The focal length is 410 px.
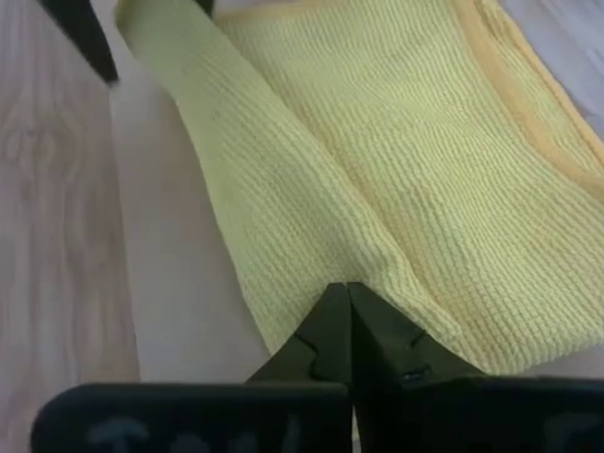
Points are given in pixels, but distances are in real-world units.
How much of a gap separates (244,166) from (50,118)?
7.7 centimetres

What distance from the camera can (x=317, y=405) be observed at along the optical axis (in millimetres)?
34

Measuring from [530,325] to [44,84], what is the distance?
0.179 metres

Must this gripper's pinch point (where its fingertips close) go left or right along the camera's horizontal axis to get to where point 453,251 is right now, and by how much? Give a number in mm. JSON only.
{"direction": "right", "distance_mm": 34}

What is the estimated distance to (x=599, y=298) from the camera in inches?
4.49

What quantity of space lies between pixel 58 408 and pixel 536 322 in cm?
11.3

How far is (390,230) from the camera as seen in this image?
0.122 metres

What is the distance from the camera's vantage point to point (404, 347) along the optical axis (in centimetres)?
6.9

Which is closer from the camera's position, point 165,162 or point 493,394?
point 493,394

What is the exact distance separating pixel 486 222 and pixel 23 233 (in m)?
0.142

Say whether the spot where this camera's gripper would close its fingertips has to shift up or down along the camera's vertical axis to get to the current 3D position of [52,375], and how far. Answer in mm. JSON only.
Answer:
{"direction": "down", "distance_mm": 21}

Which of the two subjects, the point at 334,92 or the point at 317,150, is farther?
the point at 334,92

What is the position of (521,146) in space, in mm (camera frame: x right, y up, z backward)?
(75, 27, -139)

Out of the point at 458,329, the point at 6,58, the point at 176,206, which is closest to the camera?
the point at 458,329

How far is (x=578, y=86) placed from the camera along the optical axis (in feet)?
0.514

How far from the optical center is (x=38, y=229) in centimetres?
12.4

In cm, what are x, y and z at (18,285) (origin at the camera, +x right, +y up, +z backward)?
(-8.2, -1.7, -11.7)

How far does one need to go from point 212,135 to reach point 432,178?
71 mm

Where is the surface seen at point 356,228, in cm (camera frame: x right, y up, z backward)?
(1.5, 0.0, -11.1)

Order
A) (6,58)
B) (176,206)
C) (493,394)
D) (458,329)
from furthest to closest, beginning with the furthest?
(6,58) > (176,206) > (458,329) > (493,394)

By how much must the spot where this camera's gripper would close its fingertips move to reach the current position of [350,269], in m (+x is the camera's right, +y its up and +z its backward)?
(0.003, 0.007, -0.001)

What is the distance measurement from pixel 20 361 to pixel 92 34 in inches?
3.68

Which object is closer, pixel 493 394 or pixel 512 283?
pixel 493 394

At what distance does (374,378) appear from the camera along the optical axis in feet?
0.240

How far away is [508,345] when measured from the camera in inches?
4.22

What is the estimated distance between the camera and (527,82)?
0.491 ft

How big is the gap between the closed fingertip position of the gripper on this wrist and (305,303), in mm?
10
